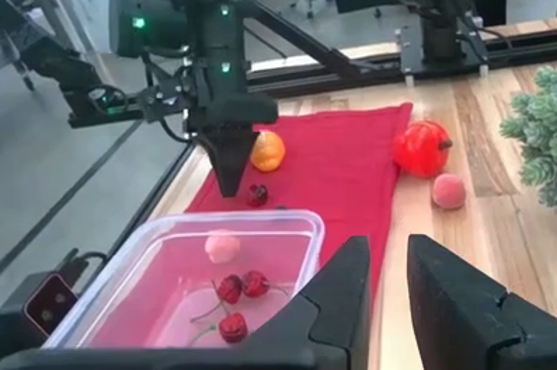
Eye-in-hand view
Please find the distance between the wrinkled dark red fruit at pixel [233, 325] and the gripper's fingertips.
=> 27.5 cm.
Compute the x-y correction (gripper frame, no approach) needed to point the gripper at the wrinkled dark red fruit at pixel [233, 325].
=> Left 9.6 cm, down 17.6 cm.
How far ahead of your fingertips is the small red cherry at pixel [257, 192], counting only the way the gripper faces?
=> 35.9 cm.
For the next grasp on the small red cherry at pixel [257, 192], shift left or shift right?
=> Left.
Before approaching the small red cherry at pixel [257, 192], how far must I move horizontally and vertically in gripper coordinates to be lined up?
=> Left 10.6 cm, down 13.8 cm.
